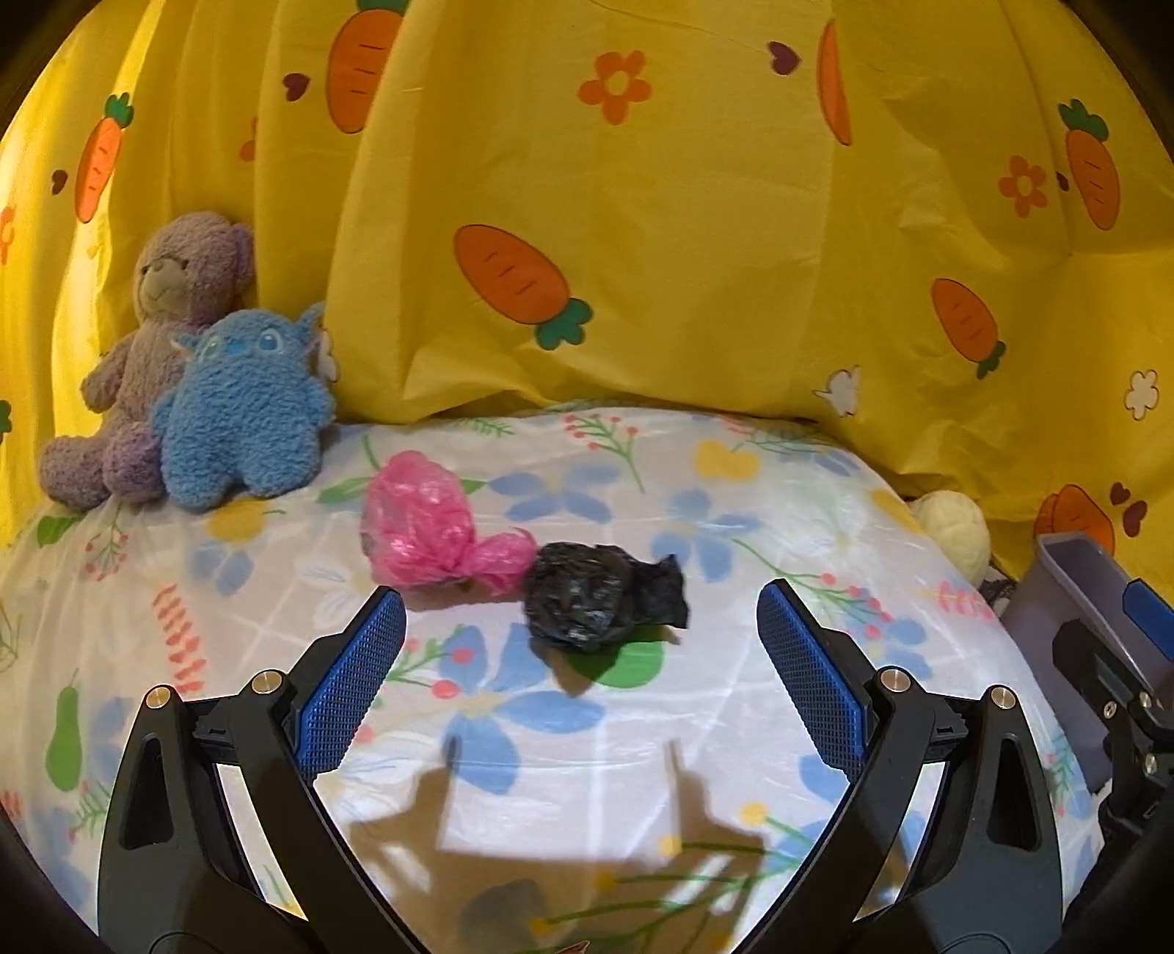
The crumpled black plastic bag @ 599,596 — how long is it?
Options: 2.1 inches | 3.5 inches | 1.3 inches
3.5 inches
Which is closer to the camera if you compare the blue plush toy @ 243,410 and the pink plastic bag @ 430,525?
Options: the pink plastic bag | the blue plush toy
the pink plastic bag
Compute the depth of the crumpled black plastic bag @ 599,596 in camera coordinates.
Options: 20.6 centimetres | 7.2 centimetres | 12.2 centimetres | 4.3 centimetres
20.6 centimetres
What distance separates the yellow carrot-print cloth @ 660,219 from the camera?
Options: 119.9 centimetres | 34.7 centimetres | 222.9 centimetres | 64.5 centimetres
34.7 centimetres
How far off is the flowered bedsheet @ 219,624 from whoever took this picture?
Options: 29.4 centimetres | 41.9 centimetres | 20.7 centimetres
20.7 centimetres
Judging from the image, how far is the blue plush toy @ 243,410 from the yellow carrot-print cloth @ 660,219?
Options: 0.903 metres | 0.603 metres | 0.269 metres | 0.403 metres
0.403 metres
